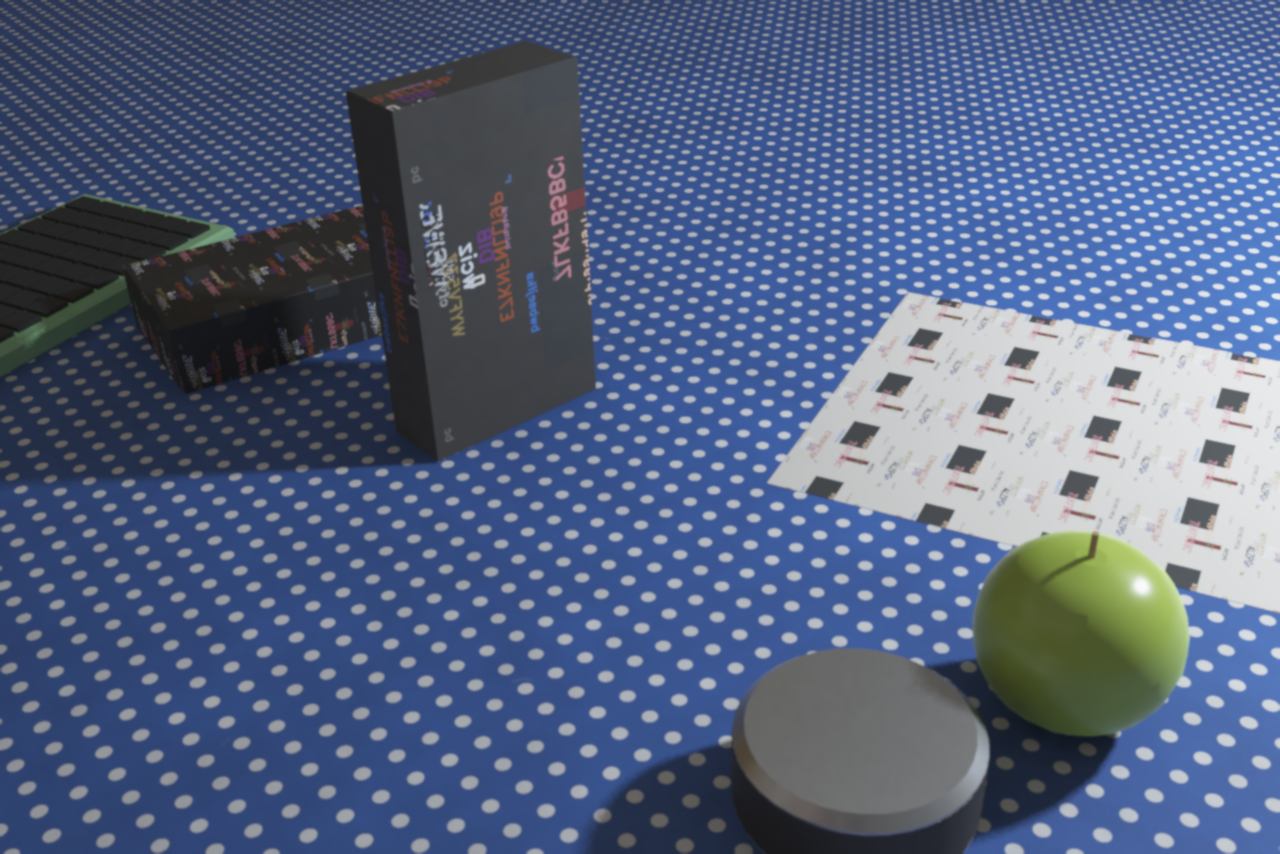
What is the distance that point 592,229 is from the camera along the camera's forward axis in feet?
2.93

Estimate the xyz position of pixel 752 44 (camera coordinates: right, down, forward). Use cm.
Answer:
(9.6, -32.8, 120.4)

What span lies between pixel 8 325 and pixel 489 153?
1.064ft

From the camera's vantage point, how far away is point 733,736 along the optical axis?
0.47 m

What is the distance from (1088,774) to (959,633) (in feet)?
0.27

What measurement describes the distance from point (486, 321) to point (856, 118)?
48.7 cm

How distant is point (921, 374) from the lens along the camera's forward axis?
2.388 feet

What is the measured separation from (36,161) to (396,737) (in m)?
0.69

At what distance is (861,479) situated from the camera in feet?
2.13

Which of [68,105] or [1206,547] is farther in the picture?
[68,105]

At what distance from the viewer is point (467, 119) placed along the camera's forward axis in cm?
60.6

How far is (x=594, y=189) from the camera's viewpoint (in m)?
0.95

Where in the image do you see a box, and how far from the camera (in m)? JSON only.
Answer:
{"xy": [257, 299], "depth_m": 0.739}

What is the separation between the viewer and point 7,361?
75.6 centimetres

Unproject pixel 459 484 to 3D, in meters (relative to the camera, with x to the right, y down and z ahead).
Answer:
(-0.084, 0.027, 0.657)

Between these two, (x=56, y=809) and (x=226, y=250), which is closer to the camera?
(x=56, y=809)

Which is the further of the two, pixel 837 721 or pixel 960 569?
pixel 960 569

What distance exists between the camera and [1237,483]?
2.091 feet
